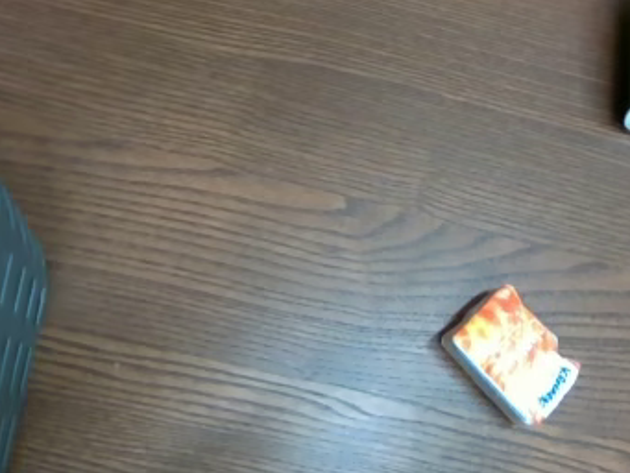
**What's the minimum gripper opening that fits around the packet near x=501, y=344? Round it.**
roughly 3 inches

